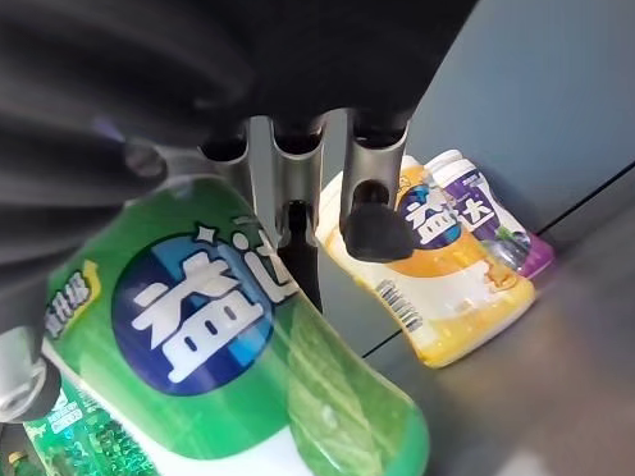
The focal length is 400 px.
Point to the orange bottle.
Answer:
(443, 285)

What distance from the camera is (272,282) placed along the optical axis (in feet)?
0.276

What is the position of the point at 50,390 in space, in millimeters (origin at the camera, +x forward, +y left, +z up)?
(75, 53, -31)

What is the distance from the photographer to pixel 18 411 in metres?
0.072

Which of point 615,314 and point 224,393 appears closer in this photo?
point 224,393

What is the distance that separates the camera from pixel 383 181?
13.0 cm

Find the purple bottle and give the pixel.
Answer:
(492,215)

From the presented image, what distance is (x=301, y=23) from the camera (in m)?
0.059

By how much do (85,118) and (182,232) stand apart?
0.107 feet

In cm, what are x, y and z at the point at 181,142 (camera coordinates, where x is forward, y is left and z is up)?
(6.6, 2.3, 1.6)

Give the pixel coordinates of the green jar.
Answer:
(240,355)

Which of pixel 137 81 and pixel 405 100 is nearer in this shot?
pixel 137 81

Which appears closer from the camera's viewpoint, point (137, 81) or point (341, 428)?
point (137, 81)

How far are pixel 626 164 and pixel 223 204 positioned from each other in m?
0.231

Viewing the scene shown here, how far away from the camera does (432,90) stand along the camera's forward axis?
273 millimetres

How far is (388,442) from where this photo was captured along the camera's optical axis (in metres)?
0.079

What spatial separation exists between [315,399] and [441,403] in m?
0.073

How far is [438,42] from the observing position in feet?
0.238

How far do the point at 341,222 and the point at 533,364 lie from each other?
69mm

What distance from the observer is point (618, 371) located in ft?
0.289
